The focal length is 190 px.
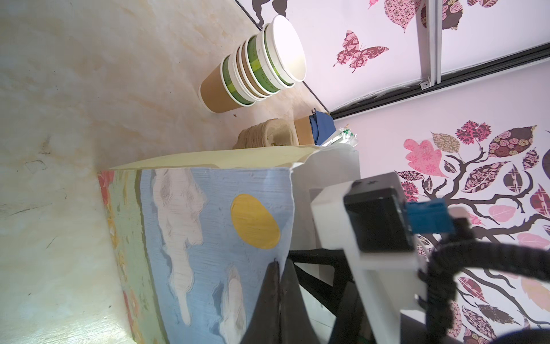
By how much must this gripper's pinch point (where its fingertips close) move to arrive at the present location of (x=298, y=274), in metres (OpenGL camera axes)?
(0.021, -0.050, -0.094)

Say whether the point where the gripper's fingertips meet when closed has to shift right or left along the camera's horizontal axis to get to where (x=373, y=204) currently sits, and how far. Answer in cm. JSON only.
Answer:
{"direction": "right", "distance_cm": 4.6}

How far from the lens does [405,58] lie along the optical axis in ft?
2.31

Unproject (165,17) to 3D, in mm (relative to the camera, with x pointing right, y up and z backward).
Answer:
(-201, 244, -342)

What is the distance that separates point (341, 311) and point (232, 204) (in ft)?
0.32

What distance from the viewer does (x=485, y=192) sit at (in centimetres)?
61.5

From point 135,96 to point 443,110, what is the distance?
0.97m

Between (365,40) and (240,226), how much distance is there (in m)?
0.76

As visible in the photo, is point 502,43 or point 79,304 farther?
point 502,43

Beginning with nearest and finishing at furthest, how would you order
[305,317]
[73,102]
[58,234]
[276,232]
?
[305,317] < [276,232] < [58,234] < [73,102]

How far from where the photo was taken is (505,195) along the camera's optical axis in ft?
1.93

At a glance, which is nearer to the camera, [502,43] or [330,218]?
[330,218]

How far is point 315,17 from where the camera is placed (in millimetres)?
589

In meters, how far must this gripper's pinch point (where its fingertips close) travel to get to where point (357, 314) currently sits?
0.07

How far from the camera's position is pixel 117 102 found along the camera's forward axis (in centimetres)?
26.9

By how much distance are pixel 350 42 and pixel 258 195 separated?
2.451 ft

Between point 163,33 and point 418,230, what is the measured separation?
436 mm

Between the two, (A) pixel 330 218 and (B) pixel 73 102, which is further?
(B) pixel 73 102

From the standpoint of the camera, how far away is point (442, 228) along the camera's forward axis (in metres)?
0.09

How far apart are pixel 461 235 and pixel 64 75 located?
15.41 inches

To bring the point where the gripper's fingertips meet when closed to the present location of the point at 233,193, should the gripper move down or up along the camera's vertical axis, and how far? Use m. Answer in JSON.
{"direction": "up", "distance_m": 0.036}

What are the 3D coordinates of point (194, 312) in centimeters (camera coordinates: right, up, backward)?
(-6.1, -10.0, -13.8)

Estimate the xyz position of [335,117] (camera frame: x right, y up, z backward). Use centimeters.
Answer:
(29.9, 22.7, -101.2)

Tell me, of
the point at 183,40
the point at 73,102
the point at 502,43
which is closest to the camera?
the point at 73,102

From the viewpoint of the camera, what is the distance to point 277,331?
59mm

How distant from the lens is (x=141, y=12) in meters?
0.31

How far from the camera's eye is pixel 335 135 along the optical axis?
1.548ft
